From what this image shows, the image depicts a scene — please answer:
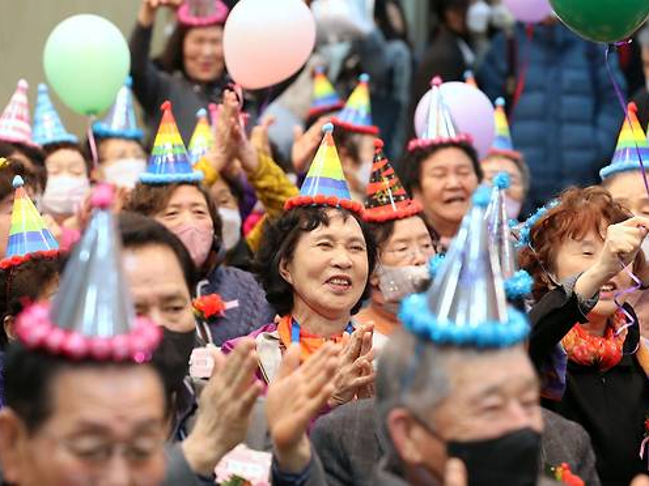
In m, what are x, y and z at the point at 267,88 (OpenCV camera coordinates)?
(-0.30, -0.82, 16.77)

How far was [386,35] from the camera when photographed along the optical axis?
20.0 meters

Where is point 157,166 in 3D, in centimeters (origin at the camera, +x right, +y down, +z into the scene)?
(-66, -30, 1257)

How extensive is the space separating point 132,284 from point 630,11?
408cm

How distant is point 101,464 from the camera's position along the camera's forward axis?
6027 mm

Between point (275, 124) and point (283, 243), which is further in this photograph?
point (275, 124)

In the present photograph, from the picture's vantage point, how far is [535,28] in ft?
58.9

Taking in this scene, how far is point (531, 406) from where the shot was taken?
660cm

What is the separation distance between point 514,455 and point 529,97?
11439mm

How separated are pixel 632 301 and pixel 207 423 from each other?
540 cm

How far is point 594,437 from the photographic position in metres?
10.2

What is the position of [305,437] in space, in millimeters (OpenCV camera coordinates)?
(-43, 445, 7273)

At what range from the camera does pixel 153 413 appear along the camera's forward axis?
20.3ft

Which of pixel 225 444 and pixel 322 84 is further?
pixel 322 84

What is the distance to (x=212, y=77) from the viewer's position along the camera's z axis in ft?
53.7

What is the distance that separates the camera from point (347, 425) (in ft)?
28.1

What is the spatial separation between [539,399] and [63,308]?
412 cm

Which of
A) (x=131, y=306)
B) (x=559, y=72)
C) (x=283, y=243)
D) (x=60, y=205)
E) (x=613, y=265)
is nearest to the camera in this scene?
(x=131, y=306)

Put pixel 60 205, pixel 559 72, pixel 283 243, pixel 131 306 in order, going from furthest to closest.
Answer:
1. pixel 559 72
2. pixel 60 205
3. pixel 283 243
4. pixel 131 306

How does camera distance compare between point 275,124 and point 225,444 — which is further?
point 275,124

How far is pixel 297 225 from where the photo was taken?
36.0 ft

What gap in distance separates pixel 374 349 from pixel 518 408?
140 inches

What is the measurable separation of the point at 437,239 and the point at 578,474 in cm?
426
